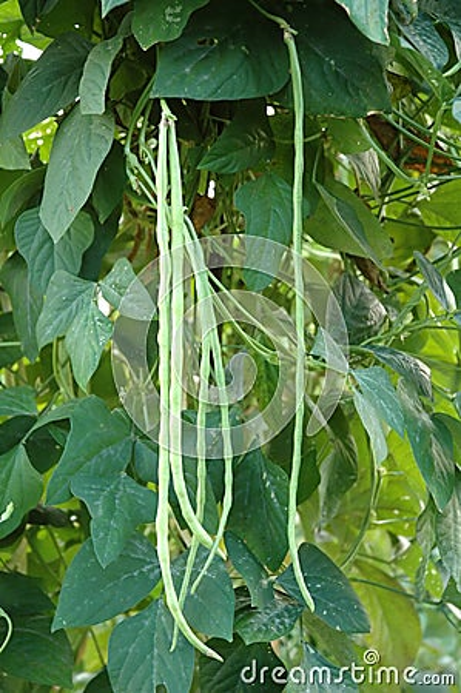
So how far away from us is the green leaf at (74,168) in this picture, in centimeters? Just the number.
133
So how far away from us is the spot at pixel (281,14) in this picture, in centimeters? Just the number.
134
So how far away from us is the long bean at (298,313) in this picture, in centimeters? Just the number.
121
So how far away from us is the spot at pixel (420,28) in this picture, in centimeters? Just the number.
132
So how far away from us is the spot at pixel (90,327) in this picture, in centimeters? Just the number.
130
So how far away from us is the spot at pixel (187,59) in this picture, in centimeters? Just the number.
129
